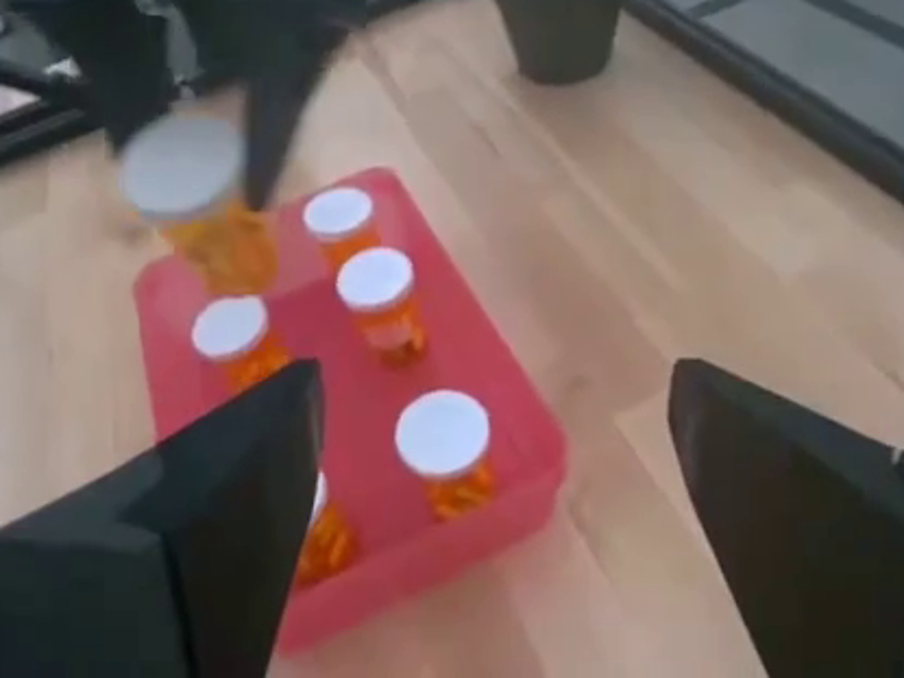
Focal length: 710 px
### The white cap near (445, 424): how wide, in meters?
I'd say 0.046 m.

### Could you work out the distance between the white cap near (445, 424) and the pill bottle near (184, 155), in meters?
It comes to 0.175 m.

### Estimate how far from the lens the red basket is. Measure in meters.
Its depth is about 0.314 m.

